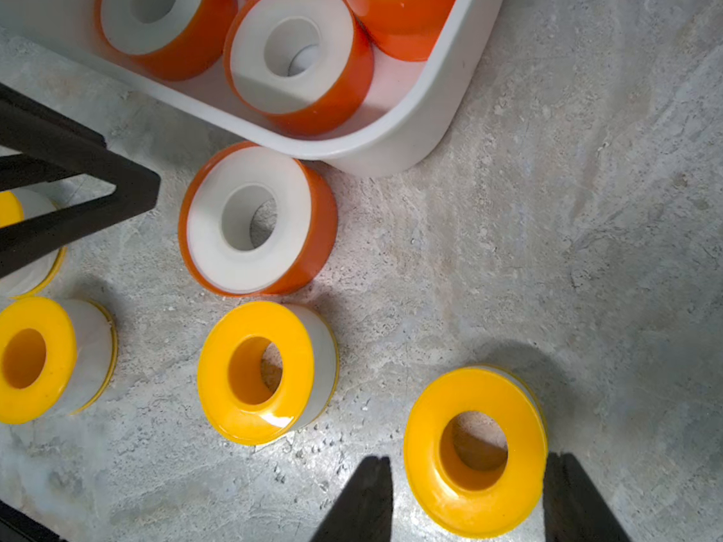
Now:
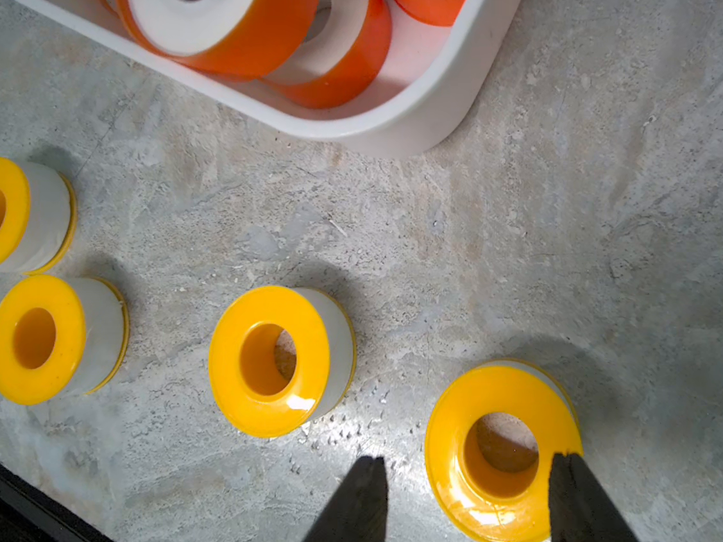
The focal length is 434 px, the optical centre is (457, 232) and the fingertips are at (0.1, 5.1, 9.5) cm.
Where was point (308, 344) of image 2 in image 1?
[294, 356]
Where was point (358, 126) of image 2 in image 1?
[345, 145]
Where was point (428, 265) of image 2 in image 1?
[406, 280]
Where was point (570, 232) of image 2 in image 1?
[535, 246]
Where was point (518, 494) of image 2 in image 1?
[489, 489]
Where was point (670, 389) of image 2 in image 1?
[627, 387]
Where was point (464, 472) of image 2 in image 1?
[440, 471]
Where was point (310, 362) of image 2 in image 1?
[296, 373]
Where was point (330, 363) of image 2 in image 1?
[314, 374]
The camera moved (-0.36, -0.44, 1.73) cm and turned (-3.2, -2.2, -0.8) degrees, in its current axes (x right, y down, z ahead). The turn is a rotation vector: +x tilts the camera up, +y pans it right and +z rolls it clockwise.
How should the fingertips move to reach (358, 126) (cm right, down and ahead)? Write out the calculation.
In image 1: (345, 145)
Lens distortion: small
With the camera's turn undone = (345, 145) rotated by (3.2, 2.2, 0.8) degrees = (363, 119)
Parallax in y = 119 − 126 = -7 px, too small to triangulate
Depth by eye ≈ 13.7 cm
Right of the camera ≈ -3.1 cm
Down from the camera ≈ -3.1 cm
Offset = (right, down, depth) − fingertips = (-3.1, -3.1, 13.7) − (0.1, 5.1, 9.5) = (-3.2, -8.2, 4.2) cm
Would closing now pinch that exact spot? no
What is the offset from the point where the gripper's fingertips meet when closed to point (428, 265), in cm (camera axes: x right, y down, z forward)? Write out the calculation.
In image 1: (406, 280)
Lens distortion: small, but non-square pixels can throw off triangulation
Depth by eye ≈ 19.4 cm
Right of the camera = (x − centre x) × depth ÷ focal length = (428 − 457) × 19.4 ÷ 434 = -1.3 cm
Down from the camera = (y − centre y) × depth ÷ focal length = (265 − 232) × 19.4 ÷ 434 = 1.5 cm
Offset = (right, down, depth) − fingertips = (-1.3, 1.5, 19.4) − (0.1, 5.1, 9.5) = (-1.4, -3.6, 9.9) cm
Would closing now pinch that exact spot? no
